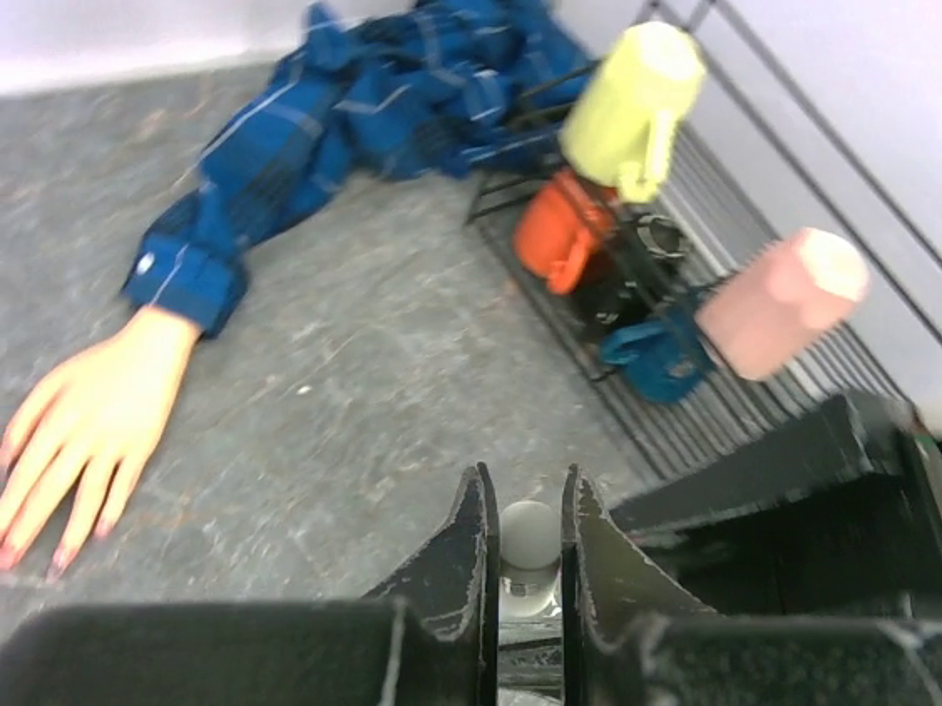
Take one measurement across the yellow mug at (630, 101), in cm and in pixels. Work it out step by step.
True size ~ 7.8 cm
Edge pixels: (593, 78), (675, 130)
Size in pixels = sqrt((675 - 593)**2 + (130 - 78)**2) = 97 px
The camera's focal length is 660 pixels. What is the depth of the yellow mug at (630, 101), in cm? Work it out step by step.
Depth = focal length * true size / size in pixels = 660 * 7.8 / 97 = 53.1 cm
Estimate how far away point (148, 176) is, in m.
0.570
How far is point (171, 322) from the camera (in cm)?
48.1
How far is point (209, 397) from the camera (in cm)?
51.3
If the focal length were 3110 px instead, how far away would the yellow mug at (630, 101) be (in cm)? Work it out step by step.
Depth = focal length * true size / size in pixels = 3110 * 7.8 / 97 = 250.1 cm
